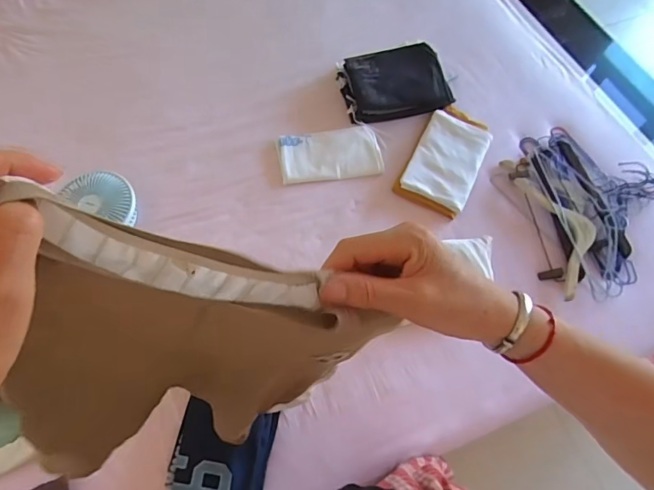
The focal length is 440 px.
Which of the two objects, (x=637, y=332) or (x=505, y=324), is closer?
(x=505, y=324)

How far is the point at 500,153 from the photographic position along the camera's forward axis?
3.777 feet

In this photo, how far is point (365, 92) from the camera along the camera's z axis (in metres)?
1.119

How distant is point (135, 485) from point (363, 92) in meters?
0.989

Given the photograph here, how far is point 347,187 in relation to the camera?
1.075 metres

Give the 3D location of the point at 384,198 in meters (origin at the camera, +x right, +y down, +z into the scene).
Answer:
(0.133, -0.110, 1.059)

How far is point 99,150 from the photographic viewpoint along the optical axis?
108.8 centimetres

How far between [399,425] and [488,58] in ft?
3.490

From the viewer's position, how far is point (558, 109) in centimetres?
125.3

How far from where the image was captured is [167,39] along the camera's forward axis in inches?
50.16

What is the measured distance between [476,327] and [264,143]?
92.5cm

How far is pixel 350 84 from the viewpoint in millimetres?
1162

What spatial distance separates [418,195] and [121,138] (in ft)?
2.525

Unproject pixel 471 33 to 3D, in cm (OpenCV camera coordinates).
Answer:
(43.5, -64.4, 138.3)

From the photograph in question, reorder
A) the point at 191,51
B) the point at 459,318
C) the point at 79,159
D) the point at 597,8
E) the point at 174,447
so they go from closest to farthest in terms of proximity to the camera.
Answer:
1. the point at 459,318
2. the point at 174,447
3. the point at 79,159
4. the point at 191,51
5. the point at 597,8

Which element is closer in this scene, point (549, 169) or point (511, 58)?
point (549, 169)

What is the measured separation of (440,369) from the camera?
90.6 centimetres

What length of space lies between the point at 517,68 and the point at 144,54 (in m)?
1.071

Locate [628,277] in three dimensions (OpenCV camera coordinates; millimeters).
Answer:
(657, 71, 1026)

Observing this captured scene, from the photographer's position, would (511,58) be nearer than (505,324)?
No

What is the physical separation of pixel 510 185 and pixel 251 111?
2.232ft

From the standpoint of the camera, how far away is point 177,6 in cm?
129.8

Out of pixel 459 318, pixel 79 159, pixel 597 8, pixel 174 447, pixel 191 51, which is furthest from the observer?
pixel 597 8
